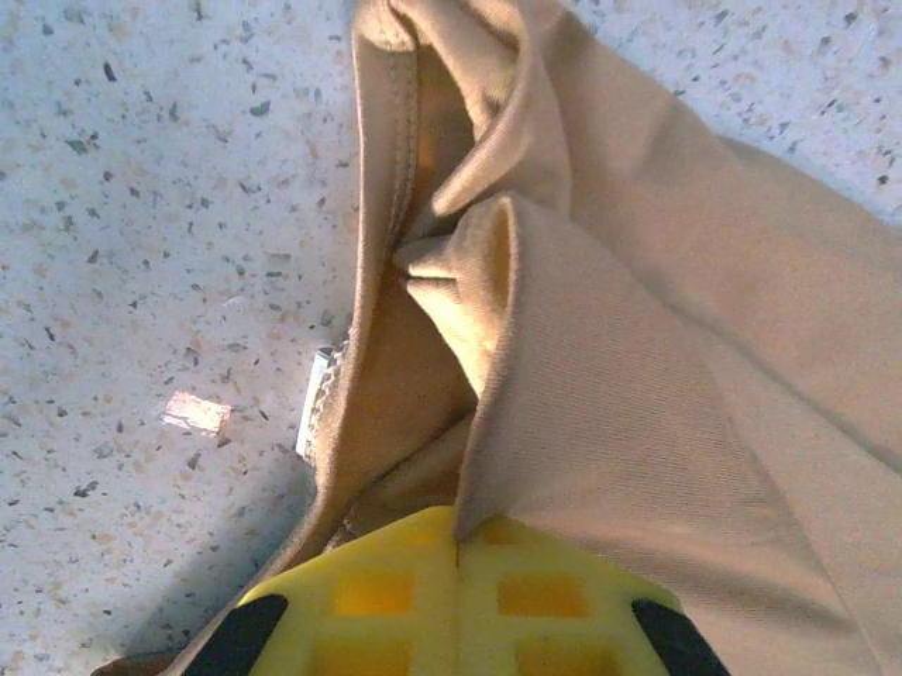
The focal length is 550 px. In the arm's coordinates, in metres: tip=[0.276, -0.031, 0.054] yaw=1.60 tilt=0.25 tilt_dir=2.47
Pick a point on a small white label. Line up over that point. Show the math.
Small white label: at (310, 404)
Spot straight below the gripper: (432, 434)
Gap right in the picture ≈ -0.028 m
Gap up in the picture ≈ 0.010 m
Picture right, in the arm's axes = (cos(yaw), sin(yaw)) = (cos(1.60), sin(1.60)) = (-0.029, 1.000)
Picture up, in the arm's axes = (-sin(yaw), cos(yaw)) = (-1.000, -0.029)
Move = gap right * picture right + gap up * picture up = -0.028 * (-0.029, 1.000) + 0.010 * (-1.000, -0.029) = (-0.009, -0.028) m
Goal = tip + move = (0.276, -0.031) + (-0.009, -0.028) = (0.267, -0.059) m
Distance to move = sqrt((-0.009)^2 + (-0.028)^2) = 0.029 m
Lined up already (within 0.02 m)? 0.029 >= 0.02, so no
